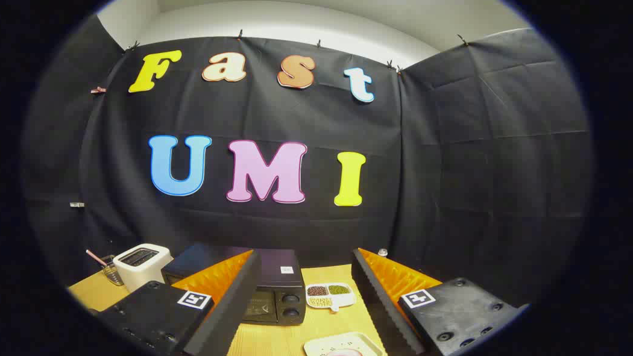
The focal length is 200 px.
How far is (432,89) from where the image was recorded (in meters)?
0.925

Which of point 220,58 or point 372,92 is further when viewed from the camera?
point 372,92

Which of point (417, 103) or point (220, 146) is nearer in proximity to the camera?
point (220, 146)

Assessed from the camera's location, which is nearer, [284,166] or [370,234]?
[284,166]

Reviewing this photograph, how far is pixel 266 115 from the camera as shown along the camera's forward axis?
34.32 inches

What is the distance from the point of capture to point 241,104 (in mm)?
834

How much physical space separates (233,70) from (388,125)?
37.57 inches

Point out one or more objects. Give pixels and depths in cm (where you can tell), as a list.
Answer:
- white pop-up toaster (140,265)
- pink stick (94,256)
- pale square plate (343,352)
- wooden table (270,350)
- small divided dish (330,296): 51.8 cm
- black toaster oven (275,293): 32.8 cm

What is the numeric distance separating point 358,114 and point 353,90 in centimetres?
17.7

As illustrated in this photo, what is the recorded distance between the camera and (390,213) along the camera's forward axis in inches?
42.61

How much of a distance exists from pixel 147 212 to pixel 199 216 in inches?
11.37

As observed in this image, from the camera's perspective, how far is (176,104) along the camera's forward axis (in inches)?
28.56

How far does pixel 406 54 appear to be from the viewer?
1.335 meters

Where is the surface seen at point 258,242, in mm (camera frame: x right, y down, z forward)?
(-262, 344, 842)

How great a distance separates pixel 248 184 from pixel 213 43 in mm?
991

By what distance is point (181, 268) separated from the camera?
0.313m

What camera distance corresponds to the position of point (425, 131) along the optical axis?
3.243ft

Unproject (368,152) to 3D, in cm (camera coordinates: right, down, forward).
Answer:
(28.5, -15.6, 104.3)
